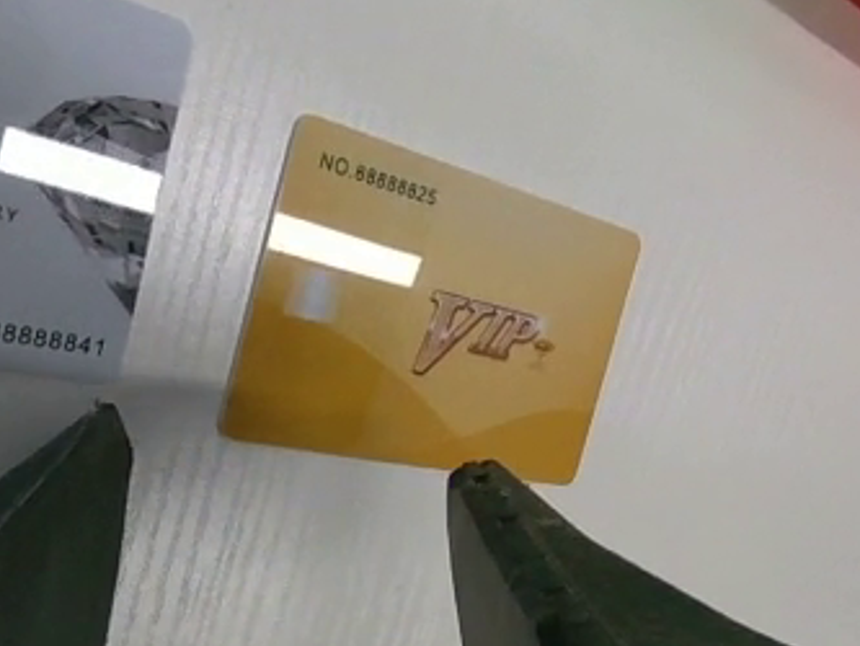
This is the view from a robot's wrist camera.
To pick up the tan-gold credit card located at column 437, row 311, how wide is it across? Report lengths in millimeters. Around 53 mm.
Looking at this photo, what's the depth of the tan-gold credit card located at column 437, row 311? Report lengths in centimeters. Around 18.3 cm.
